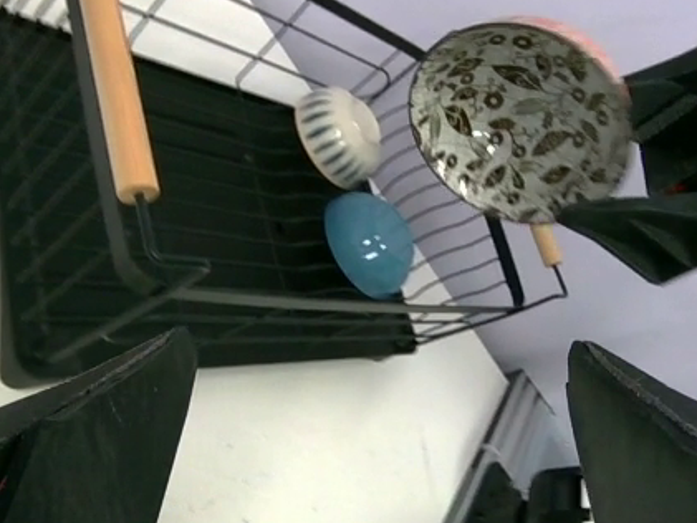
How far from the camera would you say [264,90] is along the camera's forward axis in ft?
2.492

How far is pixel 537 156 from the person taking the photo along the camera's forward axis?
341 mm

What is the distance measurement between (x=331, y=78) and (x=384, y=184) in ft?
0.495

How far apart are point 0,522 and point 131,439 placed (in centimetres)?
3.6

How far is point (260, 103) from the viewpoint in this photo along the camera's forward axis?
2.375 ft

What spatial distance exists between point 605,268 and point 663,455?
0.798 m

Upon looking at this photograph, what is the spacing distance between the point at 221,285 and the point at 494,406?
457 mm

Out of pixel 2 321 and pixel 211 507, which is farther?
pixel 211 507

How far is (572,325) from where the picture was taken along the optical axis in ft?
2.915

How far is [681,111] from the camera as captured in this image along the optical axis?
13.98 inches

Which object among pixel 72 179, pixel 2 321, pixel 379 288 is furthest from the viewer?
pixel 379 288

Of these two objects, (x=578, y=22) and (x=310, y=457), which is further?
(x=578, y=22)

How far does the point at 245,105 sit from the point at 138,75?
0.407 ft

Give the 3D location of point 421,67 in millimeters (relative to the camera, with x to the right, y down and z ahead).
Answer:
(37, -99, 329)

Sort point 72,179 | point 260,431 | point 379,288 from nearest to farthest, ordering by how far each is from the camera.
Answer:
point 72,179 < point 260,431 < point 379,288

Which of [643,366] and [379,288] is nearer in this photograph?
[379,288]

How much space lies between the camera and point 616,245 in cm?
33.4

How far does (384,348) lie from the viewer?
2.299ft

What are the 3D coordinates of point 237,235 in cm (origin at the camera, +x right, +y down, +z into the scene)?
(-10.1, -2.4, 61.3)

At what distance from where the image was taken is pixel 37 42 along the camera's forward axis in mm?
539

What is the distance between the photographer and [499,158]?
0.349 m

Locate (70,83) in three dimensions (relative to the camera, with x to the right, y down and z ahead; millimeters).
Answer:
(-227, -146, 552)

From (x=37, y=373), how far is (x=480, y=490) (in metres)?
0.514
